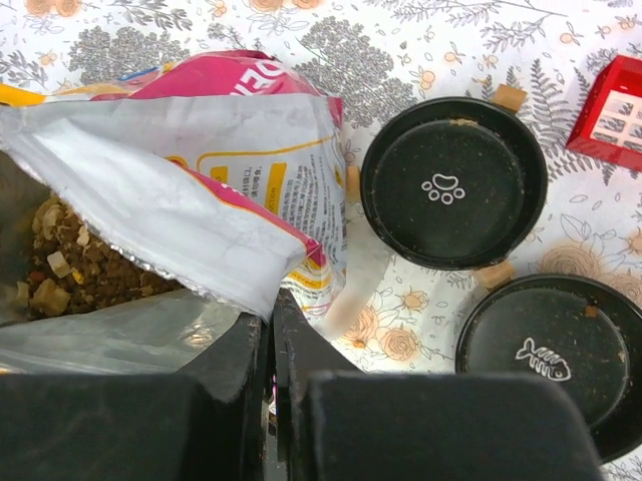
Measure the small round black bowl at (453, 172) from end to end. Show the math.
Actual size: about 12.8 cm
Edge pixels: (454, 97), (454, 269)
Apparent size = 269 - 97 = 172 px
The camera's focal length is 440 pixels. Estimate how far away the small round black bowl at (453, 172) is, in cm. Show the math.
Distance from the camera = focal length * actual size / apparent size = 440 * 12.8 / 172 = 32.7 cm
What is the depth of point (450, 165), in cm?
34.1
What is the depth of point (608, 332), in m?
0.303
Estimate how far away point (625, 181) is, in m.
0.329
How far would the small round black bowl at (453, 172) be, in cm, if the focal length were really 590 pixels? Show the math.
Distance from the camera = focal length * actual size / apparent size = 590 * 12.8 / 172 = 43.9 cm
